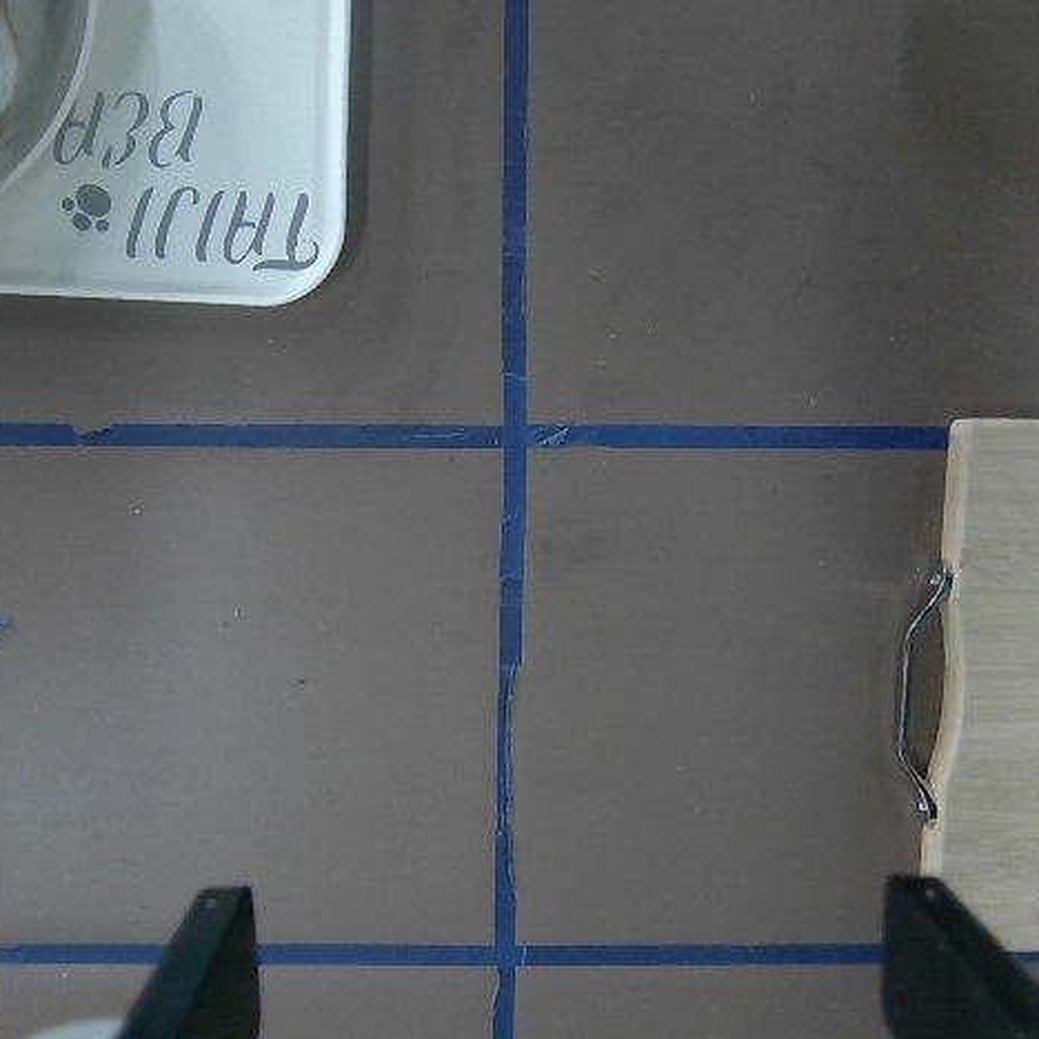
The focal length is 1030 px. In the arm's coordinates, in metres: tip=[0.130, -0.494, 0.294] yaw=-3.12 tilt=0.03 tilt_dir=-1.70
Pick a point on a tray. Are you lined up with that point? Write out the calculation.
Tray: pixel (216, 89)
Where the gripper would land: (514, 619)
Gap right in the image ≈ -0.121 m
Gap up in the image ≈ 0.226 m
Image right, in the arm's axes = (cos(yaw), sin(yaw)) = (cos(-3.12), sin(-3.12)) = (-1.000, -0.022)
Image up, in the arm's axes = (-sin(yaw), cos(yaw)) = (0.022, -1.000)
Move = gap right × image right + gap up × image up = -0.121 × (-1.000, -0.022) + 0.226 × (0.022, -1.000) = (0.126, -0.223) m
Target = tip + move = (0.130, -0.494) + (0.126, -0.223) = (0.256, -0.717) m
Length of the move = √(0.126² + (-0.223)²) = 0.256 m
Lined up (within 0.02 m)? 0.256 ≥ 0.02, so no
